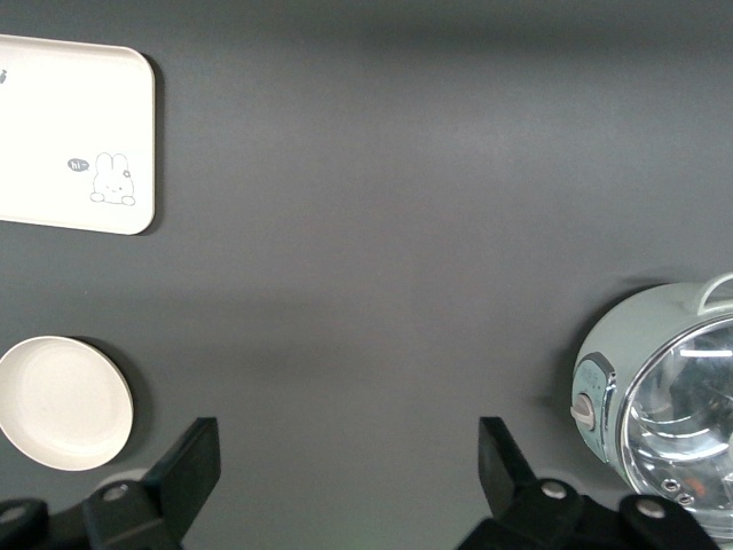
(1) Compute the depth of the tray near (69, 132) in camera coordinates. Report lengths in mm. Roughly is fine. Leave out the unit.
Solution: 549
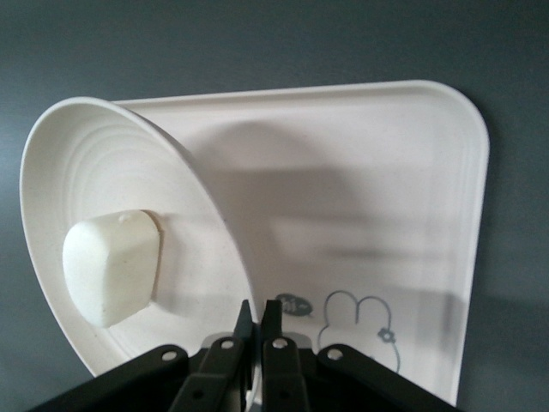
(2) Compute the depth of the tray near (386, 188) in camera coordinates. Report lengths in mm. Roughly is fine. Leave out the unit.
Solution: 184
